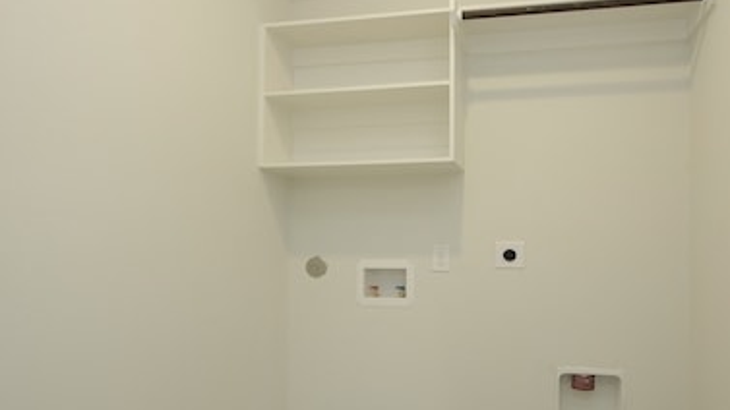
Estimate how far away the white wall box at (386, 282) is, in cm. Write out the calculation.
Edges: (357, 283), (414, 283)
True size ≈ 28.2 cm
Apparent size = 414 - 357 = 57 px
Focal length ≈ 460 px
Distance = focal length × true size / apparent size = 460 × 28.2 / 57 = 227.6 cm
